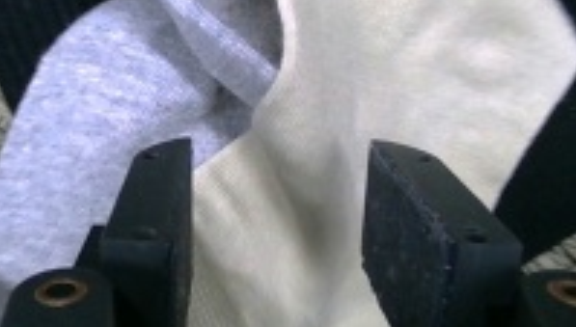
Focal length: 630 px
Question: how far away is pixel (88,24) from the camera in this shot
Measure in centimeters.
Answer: 13.1 cm

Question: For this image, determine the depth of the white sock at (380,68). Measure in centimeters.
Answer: 11.3 cm

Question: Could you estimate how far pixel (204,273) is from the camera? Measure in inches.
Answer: 4.7 in

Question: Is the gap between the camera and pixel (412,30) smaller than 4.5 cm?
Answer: no

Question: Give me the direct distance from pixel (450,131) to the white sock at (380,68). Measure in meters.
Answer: 0.022 m

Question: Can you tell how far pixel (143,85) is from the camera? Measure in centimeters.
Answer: 12.5 cm

